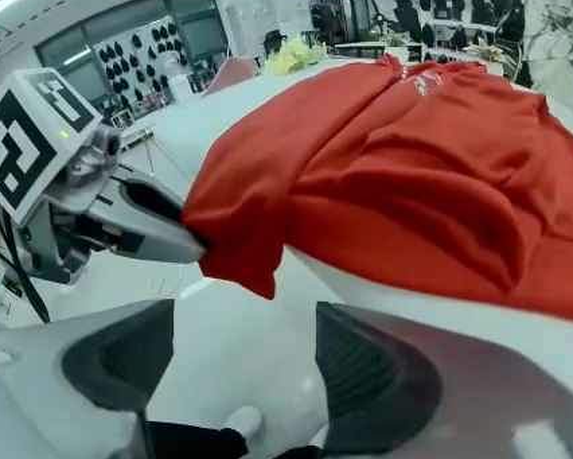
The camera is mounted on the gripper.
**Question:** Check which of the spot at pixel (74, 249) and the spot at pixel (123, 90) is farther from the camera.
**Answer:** the spot at pixel (123, 90)

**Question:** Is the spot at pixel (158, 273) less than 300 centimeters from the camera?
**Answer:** yes

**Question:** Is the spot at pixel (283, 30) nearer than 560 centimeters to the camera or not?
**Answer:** yes

